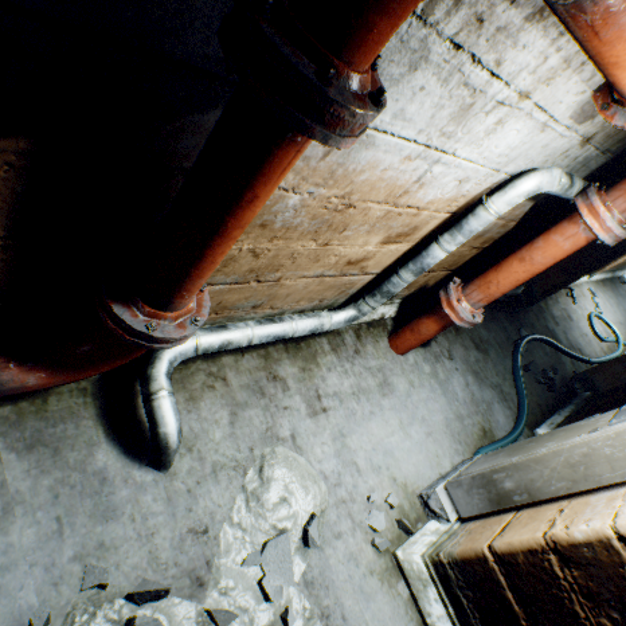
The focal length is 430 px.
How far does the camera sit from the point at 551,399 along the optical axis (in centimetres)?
489

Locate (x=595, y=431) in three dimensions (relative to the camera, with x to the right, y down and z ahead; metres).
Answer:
(1.51, 0.63, 2.17)

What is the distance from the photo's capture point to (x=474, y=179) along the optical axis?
7.11ft

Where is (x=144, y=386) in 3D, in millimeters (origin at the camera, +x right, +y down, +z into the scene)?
(-767, 340, 2012)

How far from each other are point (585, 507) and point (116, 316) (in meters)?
2.36

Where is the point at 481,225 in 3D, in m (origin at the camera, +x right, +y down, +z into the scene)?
(0.93, -0.48, 2.33)

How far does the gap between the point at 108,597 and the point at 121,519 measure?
289mm

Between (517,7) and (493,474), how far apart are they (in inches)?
92.6

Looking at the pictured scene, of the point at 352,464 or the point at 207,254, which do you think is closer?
the point at 207,254

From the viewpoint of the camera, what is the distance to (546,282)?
18.6ft

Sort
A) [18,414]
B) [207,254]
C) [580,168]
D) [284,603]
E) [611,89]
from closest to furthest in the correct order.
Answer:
[207,254]
[611,89]
[18,414]
[284,603]
[580,168]

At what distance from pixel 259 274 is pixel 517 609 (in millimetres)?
2175

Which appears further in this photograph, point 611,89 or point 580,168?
point 580,168

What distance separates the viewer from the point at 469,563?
7.52ft

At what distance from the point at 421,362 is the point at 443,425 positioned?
58 cm

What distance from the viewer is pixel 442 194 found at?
2168 mm

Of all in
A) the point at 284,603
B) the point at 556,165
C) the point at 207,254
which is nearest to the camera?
the point at 207,254

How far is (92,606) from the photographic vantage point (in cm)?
166

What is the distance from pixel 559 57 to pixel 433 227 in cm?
109

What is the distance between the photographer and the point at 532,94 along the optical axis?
1691mm

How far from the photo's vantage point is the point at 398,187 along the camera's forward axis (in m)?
1.92

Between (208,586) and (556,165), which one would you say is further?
(556,165)

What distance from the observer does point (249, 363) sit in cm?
268
